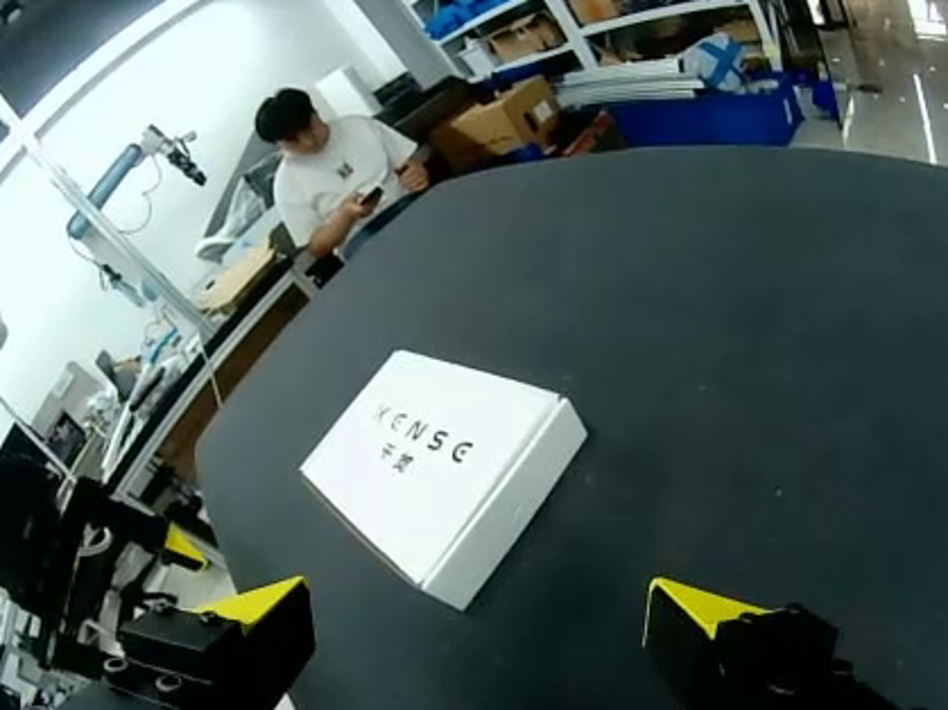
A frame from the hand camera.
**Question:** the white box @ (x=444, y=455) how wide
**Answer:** Roughly 142 millimeters

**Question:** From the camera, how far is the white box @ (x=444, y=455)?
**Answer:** Roughly 314 millimeters

